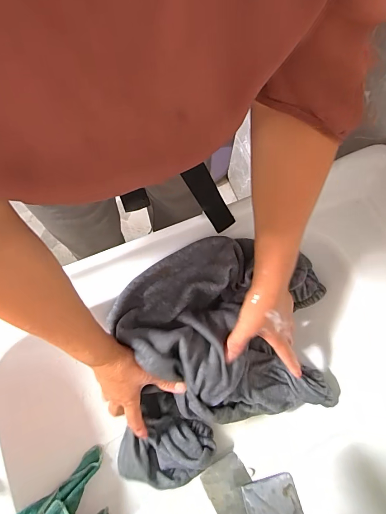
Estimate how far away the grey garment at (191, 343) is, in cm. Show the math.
Endpoints: (193, 242), (191, 480)
Real size ≈ 34.1 cm
Size in the image = √((193 − 191)² + (480 − 242)²) = 238 px
Focal length ≈ 330 px
Distance from the camera = focal length × real size ÷ size in the image = 330 × 34.1 ÷ 238 = 47.3 cm
